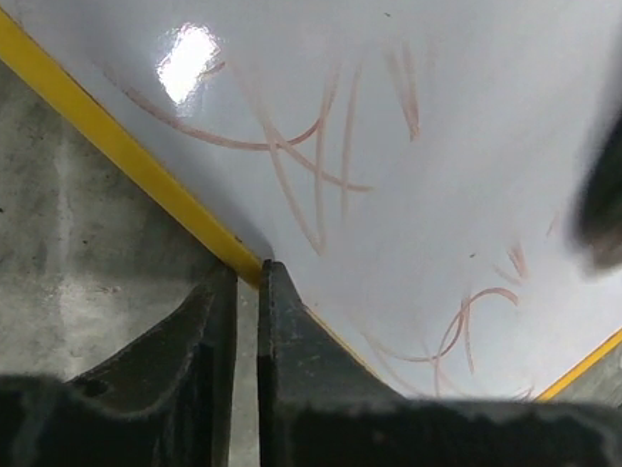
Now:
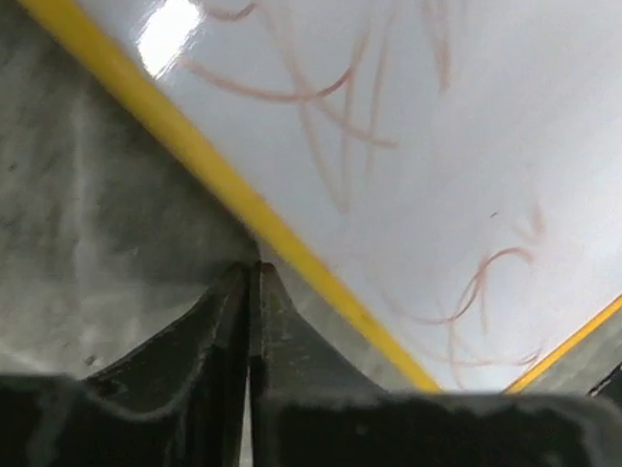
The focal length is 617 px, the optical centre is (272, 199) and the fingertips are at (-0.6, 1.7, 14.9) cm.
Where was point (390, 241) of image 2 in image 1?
[368, 284]
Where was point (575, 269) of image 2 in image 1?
[563, 310]
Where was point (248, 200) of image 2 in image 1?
[225, 240]
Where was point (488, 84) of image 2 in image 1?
[459, 133]
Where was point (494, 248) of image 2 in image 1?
[476, 288]
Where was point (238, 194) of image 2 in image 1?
[215, 235]
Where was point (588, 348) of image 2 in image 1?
[584, 388]
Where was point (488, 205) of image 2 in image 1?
[467, 247]
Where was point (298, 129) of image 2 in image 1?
[271, 174]
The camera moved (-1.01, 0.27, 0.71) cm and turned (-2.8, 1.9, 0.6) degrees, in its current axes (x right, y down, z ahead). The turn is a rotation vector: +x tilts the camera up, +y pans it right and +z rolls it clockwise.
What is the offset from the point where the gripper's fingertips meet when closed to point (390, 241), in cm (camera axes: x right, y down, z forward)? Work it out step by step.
Same point in image 1: (368, 284)
Lens distortion: small
Corrected for the turn = (368, 284) rotated by (2.8, -1.9, -0.6) degrees = (347, 252)
Shift in x = 347 - 390 = -43 px
Pixels from centre = 347 - 272 = 75 px
Depth = (focal length * move right - pixels from centre * move ahead) / shift = (617 * (-1.01) - 75 * 0.71) / (-43) = (-623.17 - 53.25) / (-43) = -676.42 / (-43) = 15.7 cm
Right of the camera = (x - centre x) * depth / focal length = (390 - 272) * 15.7 / 617 = 3.0 cm
Down from the camera = (y - centre y) * depth / focal length = (241 - 199) * 15.7 / 617 = 1.1 cm
From the fingertips = (right, down, depth) - fingertips = (3.0, 1.1, 15.7) - (-0.6, 1.7, 14.9) = (3.6, -0.6, 0.8) cm
Would closing now pinch that exact spot? maybe
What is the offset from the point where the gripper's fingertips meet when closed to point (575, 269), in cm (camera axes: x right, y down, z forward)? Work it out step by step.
Same point in image 1: (563, 310)
Lens distortion: small
Corrected for the turn = (563, 310) rotated by (2.8, -1.9, -0.6) degrees = (537, 275)
Shift in x = 537 - 575 = -38 px
Pixels from centre = 537 - 272 = 265 px
Depth = (focal length * move right - pixels from centre * move ahead) / shift = (617 * (-1.01) - 265 * 0.71) / (-38) = (-623.17 - 188.15) / (-38) = -811.32 / (-38) = 21.4 cm
Right of the camera: about 10.6 cm
Down from the camera: about 2.5 cm
From the fingertips = (right, down, depth) - fingertips = (10.6, 2.5, 21.4) - (-0.6, 1.7, 14.9) = (11.2, 0.8, 6.5) cm
Would closing now pinch that exact spot? no
